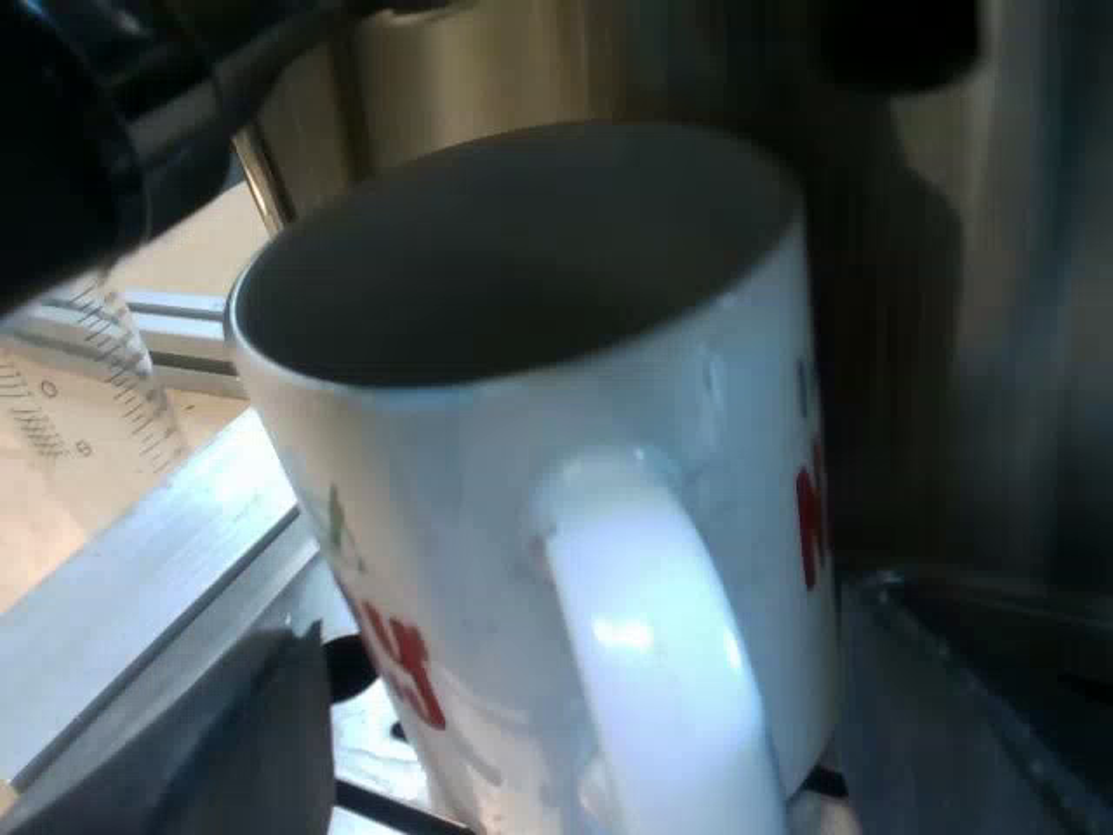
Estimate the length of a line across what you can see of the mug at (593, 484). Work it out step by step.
Physical size ≈ 7.3 cm
Edge pixels: (302, 507), (822, 466)
Size in pixels = √((822 - 302)² + (507 - 466)²) = 522 px
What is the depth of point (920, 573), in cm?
20.2
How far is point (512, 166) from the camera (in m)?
0.167
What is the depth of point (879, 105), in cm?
15.0
